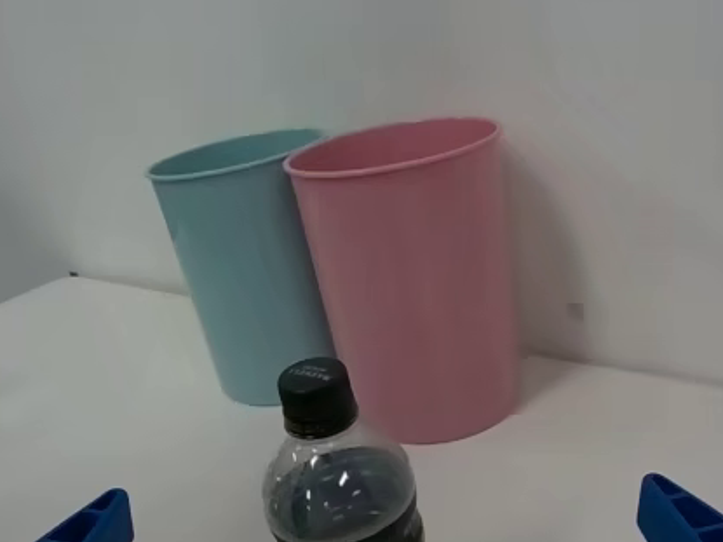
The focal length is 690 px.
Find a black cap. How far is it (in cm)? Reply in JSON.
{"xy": [317, 392], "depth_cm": 27.8}
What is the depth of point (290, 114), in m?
0.686
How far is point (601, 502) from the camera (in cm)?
45.1
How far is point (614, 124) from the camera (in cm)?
50.7
